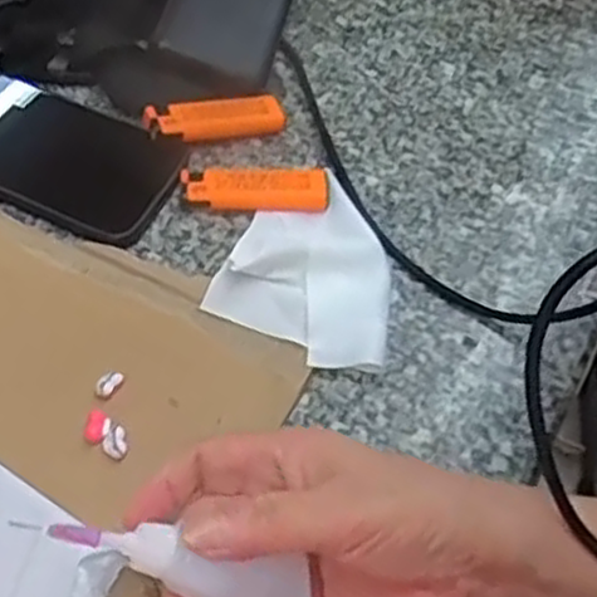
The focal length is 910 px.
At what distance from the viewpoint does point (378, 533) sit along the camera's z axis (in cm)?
31.8

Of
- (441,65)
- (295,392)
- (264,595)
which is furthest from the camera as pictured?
(441,65)

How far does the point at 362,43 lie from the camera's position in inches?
23.44

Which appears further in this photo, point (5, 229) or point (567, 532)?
point (5, 229)

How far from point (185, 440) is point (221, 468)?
6.0 cm

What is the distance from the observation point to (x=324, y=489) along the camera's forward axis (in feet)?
1.05

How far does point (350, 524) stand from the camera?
1.038 ft

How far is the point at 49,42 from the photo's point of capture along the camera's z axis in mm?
562

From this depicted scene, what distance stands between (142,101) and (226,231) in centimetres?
10.6

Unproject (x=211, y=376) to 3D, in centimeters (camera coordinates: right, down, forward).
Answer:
(-4.2, 3.7, 43.5)

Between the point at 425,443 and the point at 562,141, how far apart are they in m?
0.23

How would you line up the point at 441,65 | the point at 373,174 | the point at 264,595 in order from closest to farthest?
1. the point at 264,595
2. the point at 373,174
3. the point at 441,65

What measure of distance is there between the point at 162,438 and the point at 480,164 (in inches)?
10.06

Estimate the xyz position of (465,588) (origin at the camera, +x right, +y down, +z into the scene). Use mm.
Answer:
(59, 103, 338)

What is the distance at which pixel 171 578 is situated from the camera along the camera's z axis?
0.31 meters

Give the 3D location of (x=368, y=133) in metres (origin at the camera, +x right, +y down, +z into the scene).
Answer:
(0.041, -0.098, 0.546)

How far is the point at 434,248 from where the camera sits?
500mm

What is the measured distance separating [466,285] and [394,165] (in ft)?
0.29

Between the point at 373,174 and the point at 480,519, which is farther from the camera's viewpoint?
the point at 373,174

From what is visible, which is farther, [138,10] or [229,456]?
[138,10]

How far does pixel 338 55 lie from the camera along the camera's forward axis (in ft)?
1.92

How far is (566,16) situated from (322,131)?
205mm

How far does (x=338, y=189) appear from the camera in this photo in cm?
50.9
